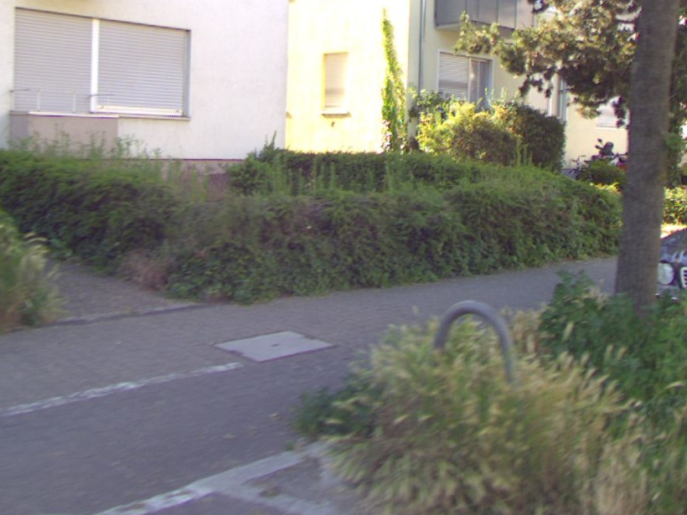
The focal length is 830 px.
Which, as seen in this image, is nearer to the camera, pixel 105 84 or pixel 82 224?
pixel 82 224

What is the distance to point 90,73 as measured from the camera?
551 inches

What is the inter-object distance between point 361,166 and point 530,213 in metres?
4.82

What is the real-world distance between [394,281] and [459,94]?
14005mm

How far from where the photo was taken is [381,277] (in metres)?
8.62

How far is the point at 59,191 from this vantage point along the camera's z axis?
345 inches

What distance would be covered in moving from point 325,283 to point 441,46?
555 inches

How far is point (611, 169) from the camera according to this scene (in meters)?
22.6

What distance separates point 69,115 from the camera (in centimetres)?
1291

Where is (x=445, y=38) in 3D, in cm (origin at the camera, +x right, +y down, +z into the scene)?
(256, -531, 2091)

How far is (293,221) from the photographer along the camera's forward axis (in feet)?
25.9

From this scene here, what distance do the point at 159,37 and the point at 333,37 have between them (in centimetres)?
765

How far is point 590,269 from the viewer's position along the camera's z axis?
490 cm

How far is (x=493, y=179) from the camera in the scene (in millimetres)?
10733

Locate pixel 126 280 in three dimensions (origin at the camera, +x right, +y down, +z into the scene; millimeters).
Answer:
(-2039, 214, 7707)

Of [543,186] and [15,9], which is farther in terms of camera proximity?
[15,9]

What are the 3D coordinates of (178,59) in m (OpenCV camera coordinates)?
(-3.14, -3.62, 15.30)

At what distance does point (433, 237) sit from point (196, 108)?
7753 millimetres

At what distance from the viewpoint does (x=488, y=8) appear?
2021 cm

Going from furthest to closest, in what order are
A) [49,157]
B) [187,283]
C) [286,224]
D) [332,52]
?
1. [332,52]
2. [49,157]
3. [286,224]
4. [187,283]

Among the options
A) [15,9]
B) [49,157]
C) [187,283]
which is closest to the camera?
[187,283]

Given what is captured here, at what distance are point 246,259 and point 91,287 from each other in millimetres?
1401

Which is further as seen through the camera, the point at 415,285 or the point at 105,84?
the point at 105,84
